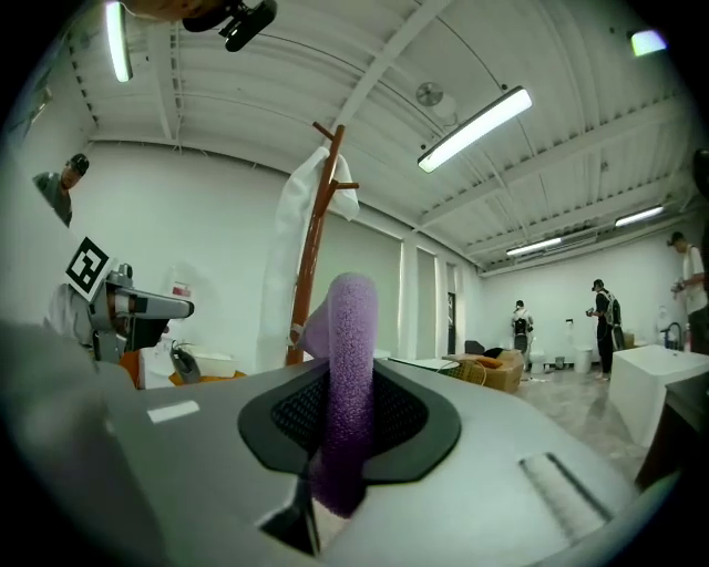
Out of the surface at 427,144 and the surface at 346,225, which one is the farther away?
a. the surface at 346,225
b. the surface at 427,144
a
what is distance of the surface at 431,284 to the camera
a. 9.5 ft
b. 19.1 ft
a
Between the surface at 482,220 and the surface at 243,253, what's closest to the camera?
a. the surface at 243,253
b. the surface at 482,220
a
